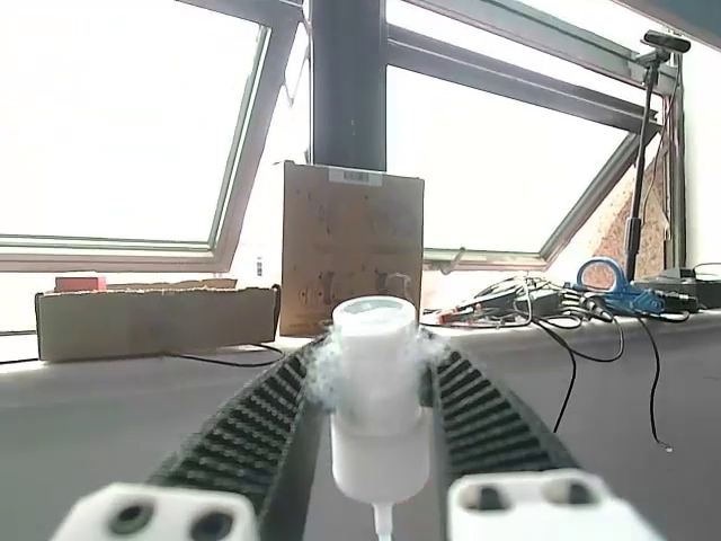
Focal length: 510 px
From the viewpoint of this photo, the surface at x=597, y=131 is 1.39 metres away.
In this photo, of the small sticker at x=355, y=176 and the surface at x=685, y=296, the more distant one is the surface at x=685, y=296.
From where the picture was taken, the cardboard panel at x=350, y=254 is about 0.61 metres away.
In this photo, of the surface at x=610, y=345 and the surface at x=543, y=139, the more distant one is the surface at x=543, y=139.
